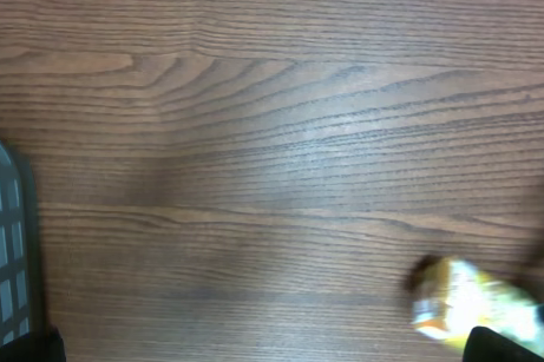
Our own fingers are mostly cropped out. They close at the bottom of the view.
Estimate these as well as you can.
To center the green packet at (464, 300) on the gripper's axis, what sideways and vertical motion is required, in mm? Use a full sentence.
The sideways and vertical offset from the gripper's axis to the green packet at (464, 300) is 167 mm to the right and 126 mm down.

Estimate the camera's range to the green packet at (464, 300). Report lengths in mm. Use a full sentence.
Seen from the camera, the green packet at (464, 300) lies at a depth of 307 mm.

